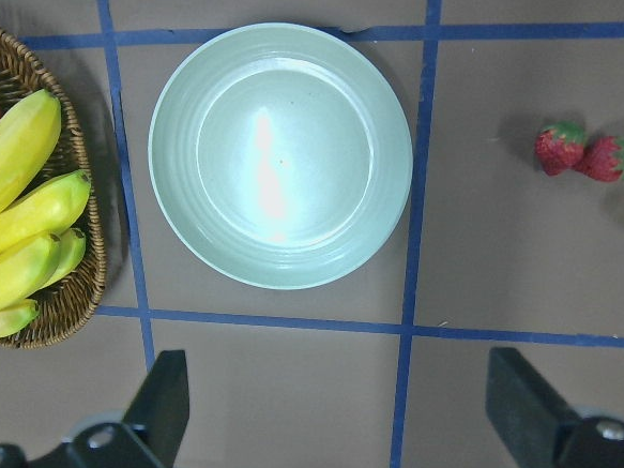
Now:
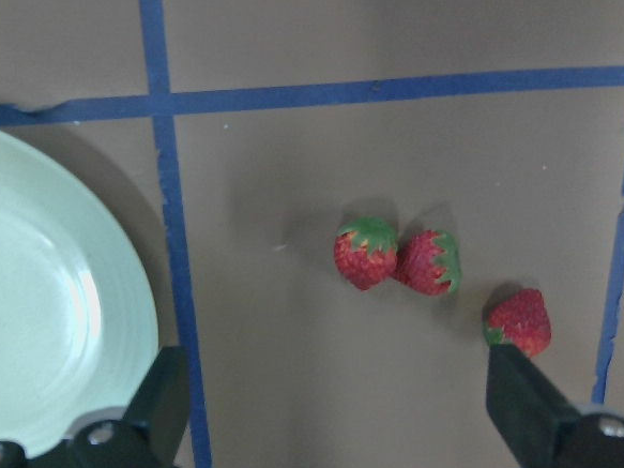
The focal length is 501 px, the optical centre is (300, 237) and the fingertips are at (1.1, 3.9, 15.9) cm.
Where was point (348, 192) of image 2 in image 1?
[551, 104]
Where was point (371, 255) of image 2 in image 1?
[567, 145]
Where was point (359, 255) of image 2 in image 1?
[557, 144]
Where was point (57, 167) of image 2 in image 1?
[370, 66]
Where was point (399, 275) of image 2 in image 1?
[581, 165]
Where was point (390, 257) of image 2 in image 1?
[580, 148]
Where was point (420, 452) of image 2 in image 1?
[570, 309]
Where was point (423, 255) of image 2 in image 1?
[604, 150]
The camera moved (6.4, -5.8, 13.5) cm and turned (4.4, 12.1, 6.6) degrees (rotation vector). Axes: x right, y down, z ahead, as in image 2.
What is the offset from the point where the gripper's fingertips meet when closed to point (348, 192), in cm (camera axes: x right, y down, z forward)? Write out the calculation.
Same point in image 1: (551, 104)
Lens distortion: small
With the camera's turn undone = (551, 104) rotated by (-4.4, -12.1, -6.6) degrees = (414, 133)
Shift in x = 414 - 348 = 66 px
Pixels from centre = 414 - 300 = 114 px
Depth = (focal length · move right - pixels from centre · move ahead) / shift = (501 · 6.4 - 114 · 13.5) / 66 = (3206.4 - 1539) / 66 = 1667.4 / 66 = 25.3 cm
Right of the camera = (x - centre x) · depth / focal length = (348 - 300) · 25.3 / 501 = 2.4 cm
Down from the camera = (y - centre y) · depth / focal length = (192 - 237) · 25.3 / 501 = -2.3 cm
Offset = (right, down, depth) - fingertips = (2.4, -2.3, 25.3) - (1.1, 3.9, 15.9) = (1.3, -6.2, 9.4) cm
Is that point where the fingertips would close? no
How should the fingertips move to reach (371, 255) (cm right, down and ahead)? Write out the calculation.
Same point in image 1: (567, 145)
Lens distortion: small
With the camera's turn undone = (567, 145) rotated by (-4.4, -12.1, -6.6) degrees = (432, 169)
Shift in y = 169 - 255 = -86 px
Pixels from centre = 169 - 237 = -68 px
Depth = (focal length · move down - pixels from centre · move ahead) / shift = (501 · (-5.8) - (-68) · 13.5) / (-86) = (-2905.8 - (-918)) / (-86) = -1987.8 / (-86) = 23.1 cm
Right of the camera = (x - centre x) · depth / focal length = (371 - 300) · 23.1 / 501 = 3.3 cm
Down from the camera = (y - centre y) · depth / focal length = (255 - 237) · 23.1 / 501 = 0.8 cm
Offset = (right, down, depth) - fingertips = (3.3, 0.8, 23.1) - (1.1, 3.9, 15.9) = (2.2, -3.1, 7.2) cm
Is that point where the fingertips would close? no
